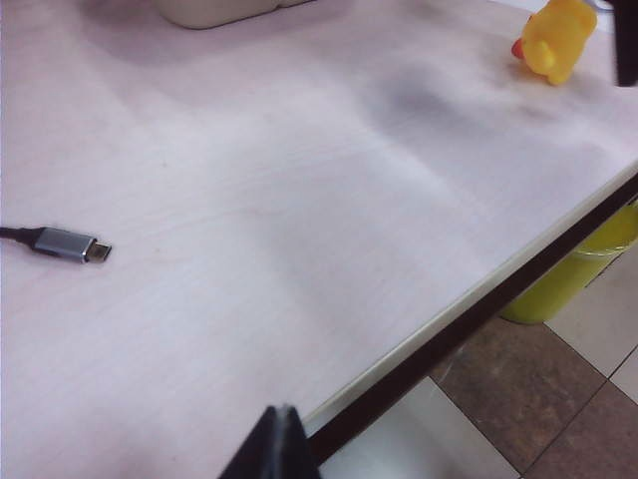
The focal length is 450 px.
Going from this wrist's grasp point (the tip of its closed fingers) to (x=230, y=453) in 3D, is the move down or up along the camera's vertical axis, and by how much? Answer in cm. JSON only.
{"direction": "down", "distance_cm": 3.0}

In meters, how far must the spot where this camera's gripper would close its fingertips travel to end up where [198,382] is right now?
0.074

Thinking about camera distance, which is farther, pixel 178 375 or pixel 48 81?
pixel 48 81

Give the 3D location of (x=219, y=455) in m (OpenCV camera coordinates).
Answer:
(-0.034, 0.069, 0.145)

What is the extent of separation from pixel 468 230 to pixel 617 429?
90.6cm

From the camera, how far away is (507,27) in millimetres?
329

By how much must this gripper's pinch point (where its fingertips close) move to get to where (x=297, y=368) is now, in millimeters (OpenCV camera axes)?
(-2, 8, 69)

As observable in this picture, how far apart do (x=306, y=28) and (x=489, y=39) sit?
12.7 centimetres

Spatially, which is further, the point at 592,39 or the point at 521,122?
the point at 592,39

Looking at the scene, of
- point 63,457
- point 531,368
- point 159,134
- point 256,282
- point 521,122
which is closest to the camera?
point 63,457

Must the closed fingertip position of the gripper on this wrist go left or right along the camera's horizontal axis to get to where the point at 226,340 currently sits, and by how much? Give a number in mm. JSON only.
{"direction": "left", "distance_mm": 28}

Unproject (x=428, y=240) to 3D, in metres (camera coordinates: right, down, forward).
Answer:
(0.045, 0.000, 0.203)

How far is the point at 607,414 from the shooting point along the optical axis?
2.922 ft

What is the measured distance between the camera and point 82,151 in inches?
8.92

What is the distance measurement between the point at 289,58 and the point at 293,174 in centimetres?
10.5

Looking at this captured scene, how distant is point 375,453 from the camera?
839 mm

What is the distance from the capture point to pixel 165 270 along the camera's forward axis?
18.6 cm

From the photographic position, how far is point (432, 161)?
0.236 m

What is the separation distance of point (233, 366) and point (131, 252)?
0.069 meters

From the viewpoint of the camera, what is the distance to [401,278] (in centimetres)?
19.0

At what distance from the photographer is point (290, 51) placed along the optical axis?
29.3cm

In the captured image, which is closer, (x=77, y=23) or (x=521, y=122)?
(x=521, y=122)

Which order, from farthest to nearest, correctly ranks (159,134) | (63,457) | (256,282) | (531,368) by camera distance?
(531,368) → (159,134) → (256,282) → (63,457)

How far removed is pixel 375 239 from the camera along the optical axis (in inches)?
7.96

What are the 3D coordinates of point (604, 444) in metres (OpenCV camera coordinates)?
(0.523, 0.385, 0.855)

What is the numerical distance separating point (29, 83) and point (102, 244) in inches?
5.44

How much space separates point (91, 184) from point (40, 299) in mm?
62
